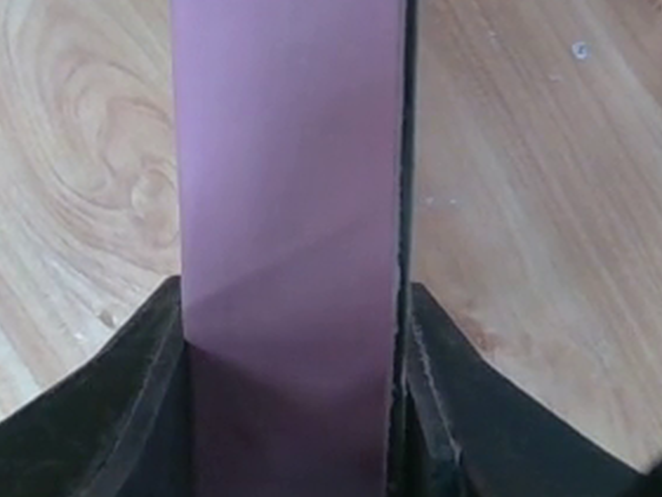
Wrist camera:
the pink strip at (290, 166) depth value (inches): 4.1
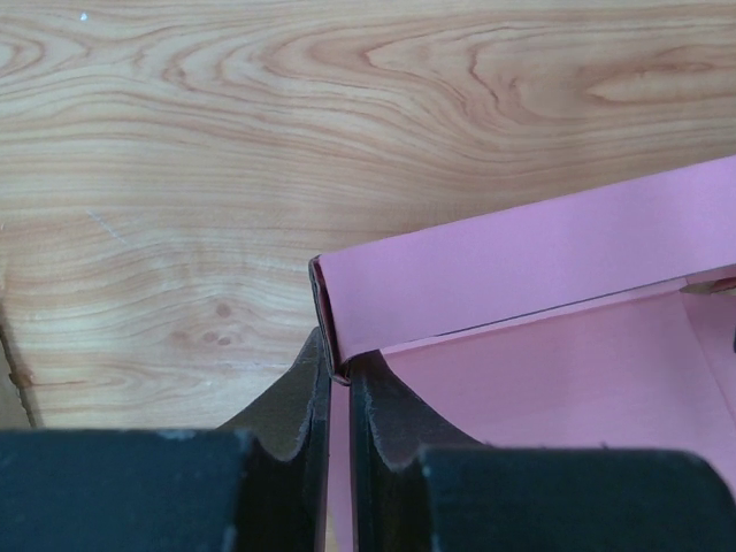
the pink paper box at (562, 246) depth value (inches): 4.2
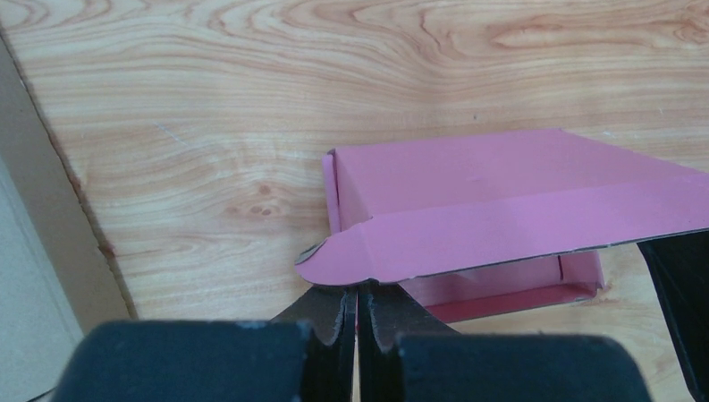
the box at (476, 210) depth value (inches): 4.2
